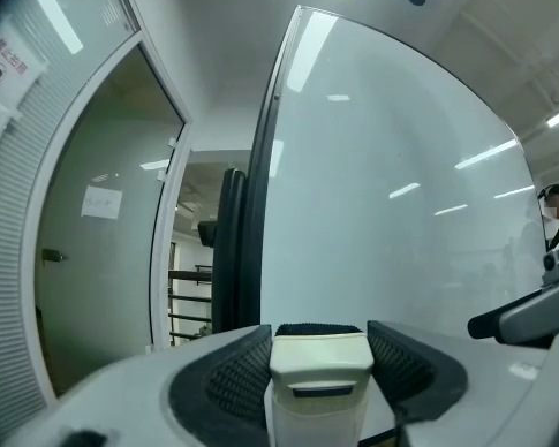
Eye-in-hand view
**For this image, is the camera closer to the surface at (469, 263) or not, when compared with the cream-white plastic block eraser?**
no

